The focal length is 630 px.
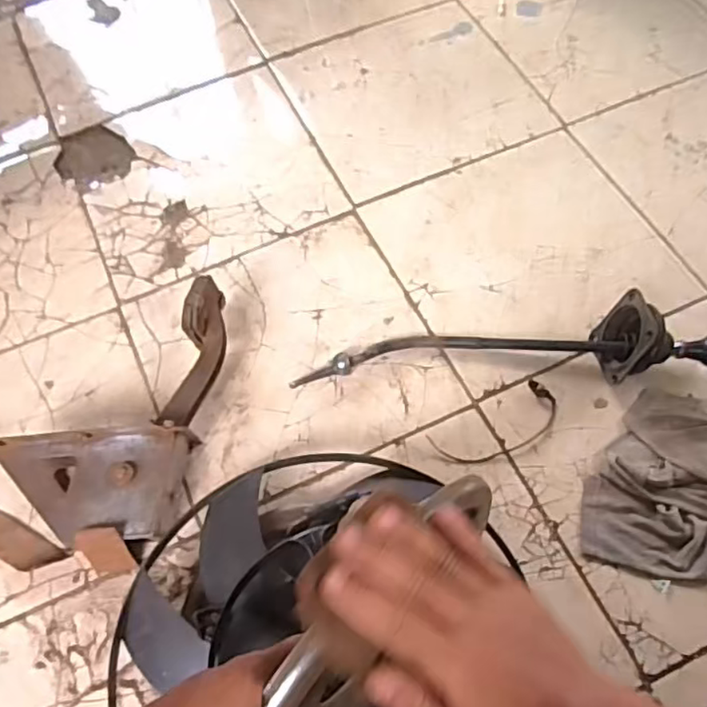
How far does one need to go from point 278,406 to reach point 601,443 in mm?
444

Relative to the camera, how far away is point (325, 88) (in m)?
1.190

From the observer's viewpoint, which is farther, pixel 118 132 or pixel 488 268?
pixel 118 132

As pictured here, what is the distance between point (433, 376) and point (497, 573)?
0.565 m

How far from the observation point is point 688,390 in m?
0.839

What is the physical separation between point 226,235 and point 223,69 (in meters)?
0.377

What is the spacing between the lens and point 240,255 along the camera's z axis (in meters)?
1.032

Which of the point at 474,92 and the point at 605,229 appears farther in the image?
the point at 474,92

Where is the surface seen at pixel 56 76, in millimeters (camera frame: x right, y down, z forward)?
(-529, -485, 1252)

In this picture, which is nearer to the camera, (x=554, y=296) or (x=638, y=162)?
(x=554, y=296)

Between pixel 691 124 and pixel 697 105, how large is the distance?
4.3 centimetres

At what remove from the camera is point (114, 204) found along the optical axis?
43.65 inches

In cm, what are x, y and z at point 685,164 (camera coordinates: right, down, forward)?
(54.7, -29.8, 104.7)

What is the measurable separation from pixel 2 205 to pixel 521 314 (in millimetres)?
871

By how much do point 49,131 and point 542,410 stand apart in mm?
966

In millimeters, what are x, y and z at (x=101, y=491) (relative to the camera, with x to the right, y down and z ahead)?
(-302, 173, 761)

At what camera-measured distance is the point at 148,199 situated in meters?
1.109

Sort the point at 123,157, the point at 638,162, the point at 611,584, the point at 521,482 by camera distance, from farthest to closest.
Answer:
the point at 123,157
the point at 638,162
the point at 521,482
the point at 611,584

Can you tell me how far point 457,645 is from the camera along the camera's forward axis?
0.299 metres

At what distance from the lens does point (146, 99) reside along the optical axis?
1221 millimetres

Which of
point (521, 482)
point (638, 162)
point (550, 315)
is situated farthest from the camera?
point (638, 162)

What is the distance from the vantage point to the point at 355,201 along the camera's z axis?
1.059 meters

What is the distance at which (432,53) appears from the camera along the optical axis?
121.7 cm
